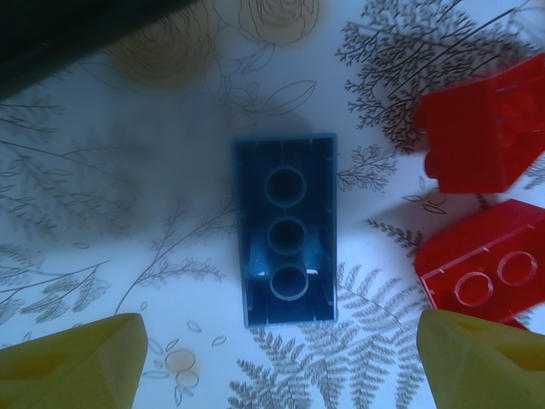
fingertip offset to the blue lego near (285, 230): 0 cm right, then 1 cm up, then 3 cm forward
